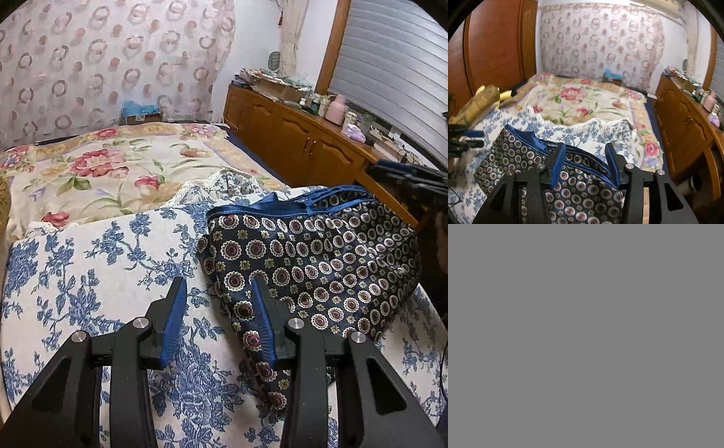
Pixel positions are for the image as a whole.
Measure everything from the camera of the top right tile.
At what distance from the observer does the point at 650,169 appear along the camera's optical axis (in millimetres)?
467

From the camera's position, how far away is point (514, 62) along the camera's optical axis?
942 mm

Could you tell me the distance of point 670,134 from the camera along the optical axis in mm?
1039

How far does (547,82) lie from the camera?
119.9cm

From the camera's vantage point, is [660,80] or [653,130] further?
[660,80]

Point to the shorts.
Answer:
(578, 193)

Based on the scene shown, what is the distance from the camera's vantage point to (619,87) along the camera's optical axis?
1234 millimetres

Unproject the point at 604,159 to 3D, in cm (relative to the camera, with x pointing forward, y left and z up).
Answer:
(23.8, -4.4, -11.2)

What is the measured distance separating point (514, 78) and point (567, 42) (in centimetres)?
115.3

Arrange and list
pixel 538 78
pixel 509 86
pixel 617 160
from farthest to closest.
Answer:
pixel 538 78, pixel 509 86, pixel 617 160

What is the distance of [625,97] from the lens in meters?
1.089

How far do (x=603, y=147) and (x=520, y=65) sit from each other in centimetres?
133.0

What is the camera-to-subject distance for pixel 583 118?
29.69 inches

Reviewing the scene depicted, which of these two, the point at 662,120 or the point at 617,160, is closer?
the point at 617,160

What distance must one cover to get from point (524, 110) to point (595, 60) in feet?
4.857

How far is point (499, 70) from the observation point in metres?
0.778

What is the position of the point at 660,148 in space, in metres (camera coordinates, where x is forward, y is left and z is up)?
(0.592, -0.516, -0.240)

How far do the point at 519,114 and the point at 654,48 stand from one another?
2.001 m
